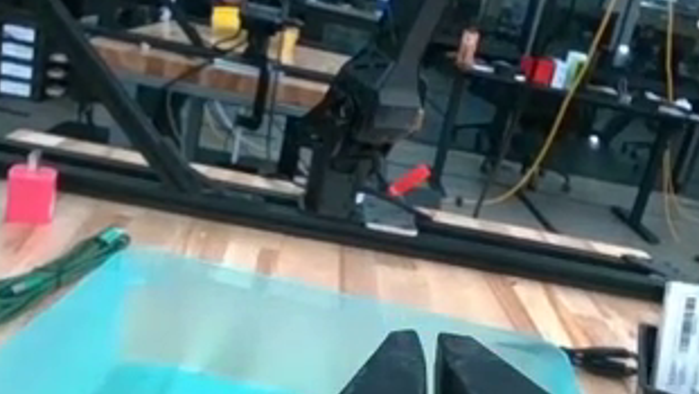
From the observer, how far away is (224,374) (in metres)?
0.43

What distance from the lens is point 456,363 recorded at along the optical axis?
0.299 ft

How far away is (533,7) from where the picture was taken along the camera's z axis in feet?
14.18

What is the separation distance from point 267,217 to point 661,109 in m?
4.07

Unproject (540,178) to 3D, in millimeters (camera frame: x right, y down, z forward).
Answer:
(1197, -109, 4594)

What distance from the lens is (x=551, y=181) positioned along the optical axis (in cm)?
459.4

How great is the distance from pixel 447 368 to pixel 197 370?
362mm

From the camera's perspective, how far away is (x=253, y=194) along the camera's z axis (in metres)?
0.72

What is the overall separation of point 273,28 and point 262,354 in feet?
4.44

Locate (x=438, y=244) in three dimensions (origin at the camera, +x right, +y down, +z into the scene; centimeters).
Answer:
(8.6, 4.6, 70.7)

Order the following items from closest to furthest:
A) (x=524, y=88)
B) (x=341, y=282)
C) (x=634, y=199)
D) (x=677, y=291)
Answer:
(x=677, y=291)
(x=341, y=282)
(x=524, y=88)
(x=634, y=199)

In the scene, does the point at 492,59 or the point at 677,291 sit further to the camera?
the point at 492,59

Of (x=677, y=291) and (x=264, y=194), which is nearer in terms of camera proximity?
(x=677, y=291)

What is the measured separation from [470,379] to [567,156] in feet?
15.38

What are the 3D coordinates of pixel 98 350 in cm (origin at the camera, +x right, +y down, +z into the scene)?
(-13.2, 8.1, 38.8)

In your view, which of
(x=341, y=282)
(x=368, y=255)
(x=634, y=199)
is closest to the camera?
(x=341, y=282)

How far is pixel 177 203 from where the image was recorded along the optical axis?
68.7 cm

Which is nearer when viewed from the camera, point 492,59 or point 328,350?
point 328,350

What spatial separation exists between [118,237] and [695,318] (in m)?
0.41

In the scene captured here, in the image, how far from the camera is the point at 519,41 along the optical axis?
14.340 feet

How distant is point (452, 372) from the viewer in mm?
89

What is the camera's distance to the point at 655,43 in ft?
14.46

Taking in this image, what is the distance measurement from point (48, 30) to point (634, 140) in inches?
171.83
